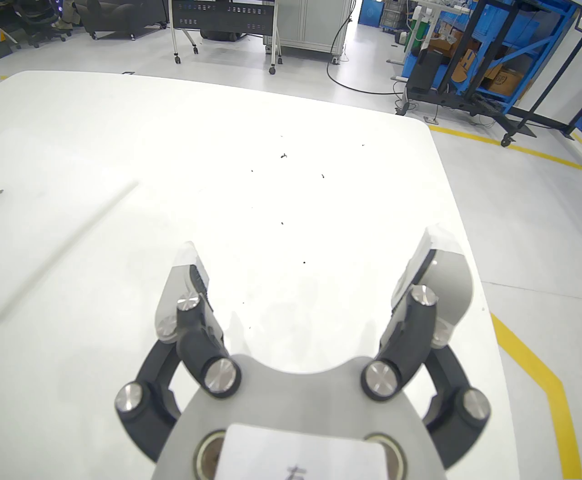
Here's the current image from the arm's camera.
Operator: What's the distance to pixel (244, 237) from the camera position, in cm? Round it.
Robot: 24
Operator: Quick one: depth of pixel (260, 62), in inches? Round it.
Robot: 96
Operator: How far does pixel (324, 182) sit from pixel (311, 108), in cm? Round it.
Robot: 20
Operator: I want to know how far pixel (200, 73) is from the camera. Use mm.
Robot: 2146
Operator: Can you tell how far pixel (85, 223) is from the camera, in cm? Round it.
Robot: 23
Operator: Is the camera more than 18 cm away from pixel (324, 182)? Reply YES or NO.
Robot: YES
